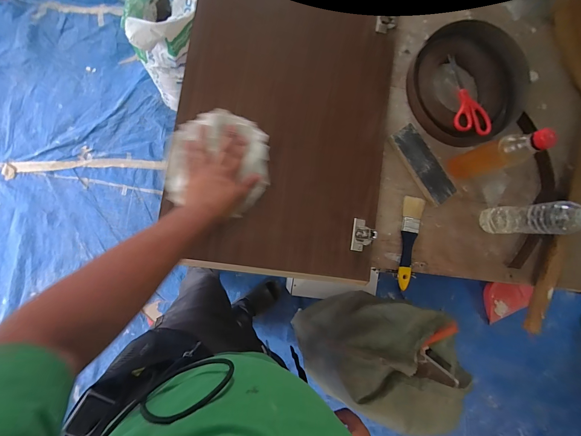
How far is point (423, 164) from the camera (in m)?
0.54
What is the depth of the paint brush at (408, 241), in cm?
54.3
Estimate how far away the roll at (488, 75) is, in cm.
56.4
